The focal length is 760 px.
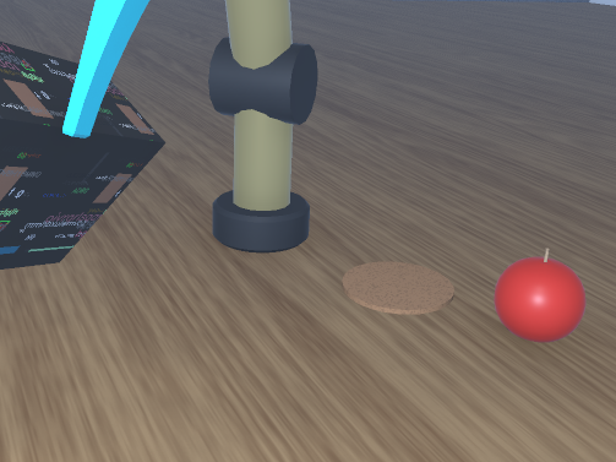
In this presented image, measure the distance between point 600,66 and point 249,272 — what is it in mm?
1526

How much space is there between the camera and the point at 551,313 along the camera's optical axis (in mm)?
527

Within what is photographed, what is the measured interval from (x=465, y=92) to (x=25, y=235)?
1196mm

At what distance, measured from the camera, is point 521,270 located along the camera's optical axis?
1.785 ft

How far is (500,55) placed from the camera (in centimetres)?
198.2

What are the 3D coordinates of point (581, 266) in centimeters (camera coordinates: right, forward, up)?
(25.1, 69.5, -3.3)

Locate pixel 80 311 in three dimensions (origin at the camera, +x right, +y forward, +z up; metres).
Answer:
(-0.170, 0.574, -0.060)

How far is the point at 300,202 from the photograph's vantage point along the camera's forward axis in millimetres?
719

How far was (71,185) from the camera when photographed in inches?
15.47

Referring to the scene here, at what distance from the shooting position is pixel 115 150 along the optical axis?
0.40m

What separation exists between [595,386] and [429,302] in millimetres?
145

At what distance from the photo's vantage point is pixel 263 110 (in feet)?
2.16

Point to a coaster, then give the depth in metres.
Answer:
(398, 288), 0.625 metres

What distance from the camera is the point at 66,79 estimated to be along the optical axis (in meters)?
0.39
